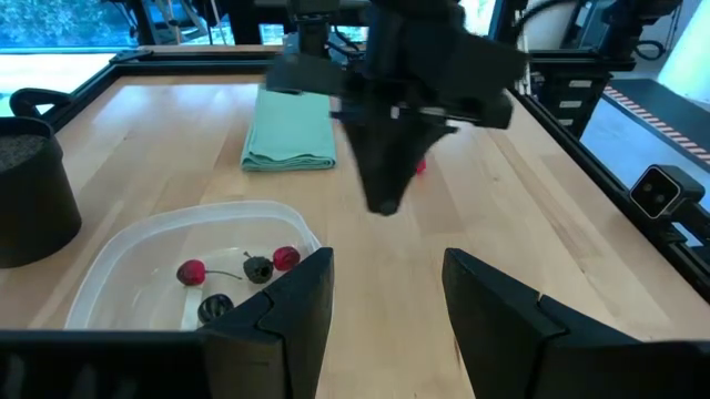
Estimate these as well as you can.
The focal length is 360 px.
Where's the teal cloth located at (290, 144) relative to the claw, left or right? left
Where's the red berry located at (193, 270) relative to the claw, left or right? left
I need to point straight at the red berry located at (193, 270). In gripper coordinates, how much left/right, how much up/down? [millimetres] left 150 mm; down 101 mm
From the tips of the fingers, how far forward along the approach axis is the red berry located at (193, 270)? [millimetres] 168 mm
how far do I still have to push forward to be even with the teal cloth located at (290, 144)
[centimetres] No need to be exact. 36 cm
